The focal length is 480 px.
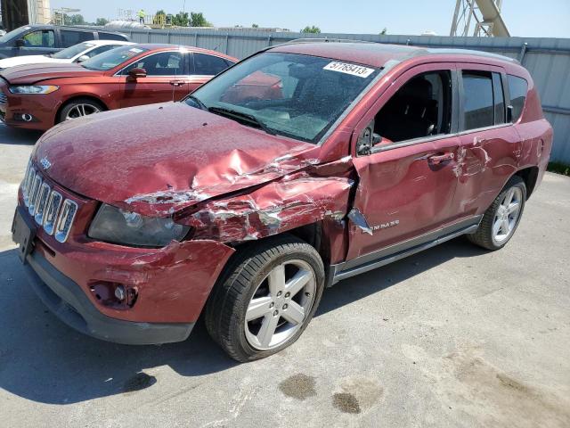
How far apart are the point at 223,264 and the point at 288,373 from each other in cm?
85

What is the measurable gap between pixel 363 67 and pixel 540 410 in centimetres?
241

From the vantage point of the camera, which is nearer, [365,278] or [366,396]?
[366,396]

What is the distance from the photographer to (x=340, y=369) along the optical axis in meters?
2.94

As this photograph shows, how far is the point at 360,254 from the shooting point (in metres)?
3.29

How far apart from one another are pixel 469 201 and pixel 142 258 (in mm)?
2909

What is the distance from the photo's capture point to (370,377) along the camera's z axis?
2.91 meters

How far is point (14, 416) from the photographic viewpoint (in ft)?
7.77

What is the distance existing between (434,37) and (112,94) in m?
7.97

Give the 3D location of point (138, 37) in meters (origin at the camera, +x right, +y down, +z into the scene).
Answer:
(-6.82, -8.23, 22.50)

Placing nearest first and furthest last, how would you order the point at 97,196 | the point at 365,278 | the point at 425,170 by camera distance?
the point at 97,196 < the point at 425,170 < the point at 365,278

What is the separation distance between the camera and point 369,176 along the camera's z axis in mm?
3066

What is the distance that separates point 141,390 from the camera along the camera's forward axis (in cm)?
263

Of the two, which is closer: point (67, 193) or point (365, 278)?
point (67, 193)

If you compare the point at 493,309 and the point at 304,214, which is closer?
the point at 304,214

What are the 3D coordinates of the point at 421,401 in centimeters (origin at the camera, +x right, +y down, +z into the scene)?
(78, 107, 275)

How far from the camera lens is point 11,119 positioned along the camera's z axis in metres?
7.10

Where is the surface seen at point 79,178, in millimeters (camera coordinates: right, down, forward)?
(-1057, -181, 2486)

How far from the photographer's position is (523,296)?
4.13 metres

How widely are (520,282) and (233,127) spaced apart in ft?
9.92

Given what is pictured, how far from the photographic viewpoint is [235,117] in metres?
3.33

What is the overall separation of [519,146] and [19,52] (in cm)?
1181

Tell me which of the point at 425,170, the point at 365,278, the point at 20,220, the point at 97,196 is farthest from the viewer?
the point at 365,278
